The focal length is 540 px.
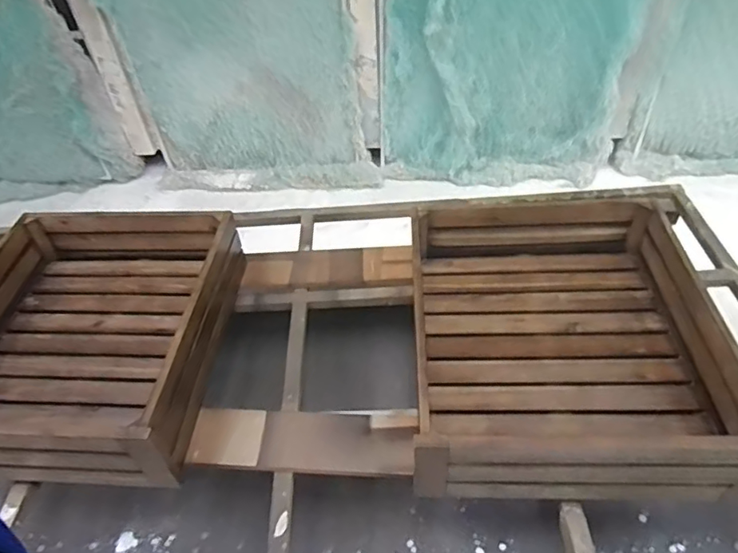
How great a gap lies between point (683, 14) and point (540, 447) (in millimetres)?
1969

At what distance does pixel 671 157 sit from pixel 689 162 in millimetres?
81

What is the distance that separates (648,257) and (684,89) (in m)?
1.475

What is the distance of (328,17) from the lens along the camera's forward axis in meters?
2.063

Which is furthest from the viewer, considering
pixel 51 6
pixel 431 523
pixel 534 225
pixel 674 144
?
pixel 674 144

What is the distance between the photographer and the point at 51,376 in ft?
3.499

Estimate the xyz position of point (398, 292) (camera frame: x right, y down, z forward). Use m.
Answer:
(0.066, 0.037, 1.246)

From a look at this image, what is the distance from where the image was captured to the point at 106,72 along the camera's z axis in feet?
7.412

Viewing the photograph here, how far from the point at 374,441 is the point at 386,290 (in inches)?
15.37

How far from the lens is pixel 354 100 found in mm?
2324

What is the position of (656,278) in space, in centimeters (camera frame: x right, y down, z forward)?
(58.1, 0.4, 111.0)

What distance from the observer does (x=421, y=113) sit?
2311 mm

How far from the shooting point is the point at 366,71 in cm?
219.6

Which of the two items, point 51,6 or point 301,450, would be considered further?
point 51,6

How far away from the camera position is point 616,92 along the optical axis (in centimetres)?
216.3

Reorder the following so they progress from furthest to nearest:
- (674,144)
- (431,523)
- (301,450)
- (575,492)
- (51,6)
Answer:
(674,144), (51,6), (431,523), (301,450), (575,492)

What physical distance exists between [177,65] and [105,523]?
5.753ft

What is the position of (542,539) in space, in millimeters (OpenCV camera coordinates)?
(327, 497, 1028)

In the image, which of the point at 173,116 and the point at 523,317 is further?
the point at 173,116

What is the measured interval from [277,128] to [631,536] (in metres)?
1.991

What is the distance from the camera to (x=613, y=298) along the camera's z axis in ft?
3.675

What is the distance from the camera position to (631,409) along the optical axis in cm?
91.8

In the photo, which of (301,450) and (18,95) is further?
(18,95)
